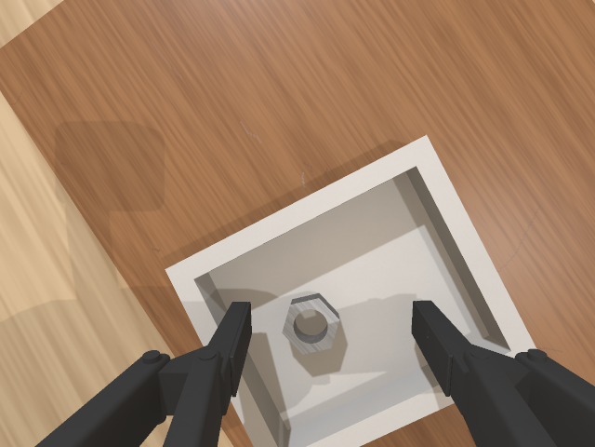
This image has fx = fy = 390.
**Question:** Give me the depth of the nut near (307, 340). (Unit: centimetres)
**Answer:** around 15.1 centimetres

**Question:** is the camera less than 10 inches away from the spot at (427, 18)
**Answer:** yes

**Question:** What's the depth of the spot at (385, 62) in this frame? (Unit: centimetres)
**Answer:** around 15.7 centimetres

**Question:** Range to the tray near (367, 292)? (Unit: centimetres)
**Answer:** around 15.6 centimetres

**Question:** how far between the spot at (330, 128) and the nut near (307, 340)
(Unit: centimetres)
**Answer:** around 8.4 centimetres

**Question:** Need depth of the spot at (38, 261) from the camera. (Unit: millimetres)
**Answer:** around 168 millimetres

